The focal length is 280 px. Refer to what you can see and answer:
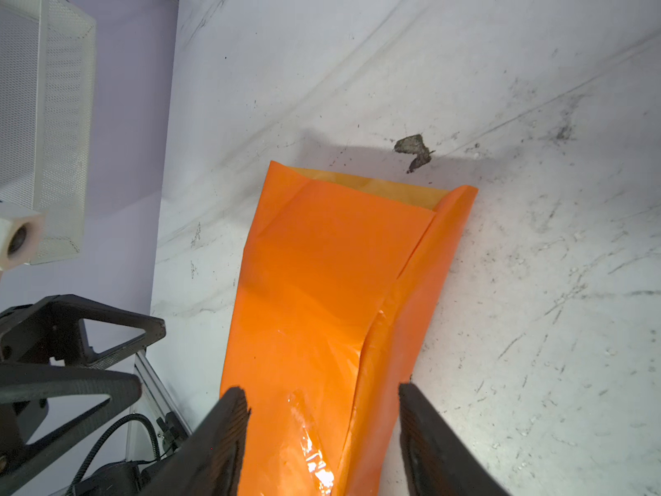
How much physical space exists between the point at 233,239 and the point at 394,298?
0.285m

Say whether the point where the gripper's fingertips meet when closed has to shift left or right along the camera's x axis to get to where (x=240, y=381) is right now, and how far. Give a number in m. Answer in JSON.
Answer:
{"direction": "left", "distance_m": 0.070}

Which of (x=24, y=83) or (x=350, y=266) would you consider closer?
(x=350, y=266)

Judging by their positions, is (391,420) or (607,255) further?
(391,420)

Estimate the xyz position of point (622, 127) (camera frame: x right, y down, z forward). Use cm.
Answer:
(15.2, -5.8, 15.0)

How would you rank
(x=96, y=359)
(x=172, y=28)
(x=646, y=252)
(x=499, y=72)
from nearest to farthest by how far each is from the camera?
(x=646, y=252)
(x=499, y=72)
(x=96, y=359)
(x=172, y=28)

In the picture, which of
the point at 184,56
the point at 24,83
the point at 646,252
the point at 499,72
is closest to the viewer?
the point at 646,252

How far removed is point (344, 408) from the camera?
15.9 cm

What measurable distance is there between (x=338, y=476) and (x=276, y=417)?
0.057 metres

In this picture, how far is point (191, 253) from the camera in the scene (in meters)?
0.461

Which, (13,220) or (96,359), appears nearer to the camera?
(13,220)

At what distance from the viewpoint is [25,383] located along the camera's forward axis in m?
0.134

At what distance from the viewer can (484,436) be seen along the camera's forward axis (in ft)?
0.626

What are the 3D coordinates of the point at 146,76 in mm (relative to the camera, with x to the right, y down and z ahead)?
(-360, -314, 523)

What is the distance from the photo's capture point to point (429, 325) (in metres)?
0.213

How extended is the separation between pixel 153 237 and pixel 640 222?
0.713 m

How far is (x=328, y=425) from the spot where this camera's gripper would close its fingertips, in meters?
0.086

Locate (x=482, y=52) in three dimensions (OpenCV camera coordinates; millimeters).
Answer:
(102, -123, 190)

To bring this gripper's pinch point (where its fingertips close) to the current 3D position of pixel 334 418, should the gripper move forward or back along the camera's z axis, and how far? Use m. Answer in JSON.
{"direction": "forward", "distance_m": 0.068}

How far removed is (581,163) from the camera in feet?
0.527

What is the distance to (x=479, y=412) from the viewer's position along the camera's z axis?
0.631 feet

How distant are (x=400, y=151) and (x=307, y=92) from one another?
0.132m

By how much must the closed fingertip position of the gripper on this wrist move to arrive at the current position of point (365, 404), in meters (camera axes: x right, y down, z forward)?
(0.023, 0.031, 0.060)

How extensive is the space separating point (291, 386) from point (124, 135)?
580 millimetres

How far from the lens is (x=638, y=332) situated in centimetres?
14.8

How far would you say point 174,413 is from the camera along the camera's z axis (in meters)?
0.498

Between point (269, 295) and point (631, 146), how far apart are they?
0.222 meters
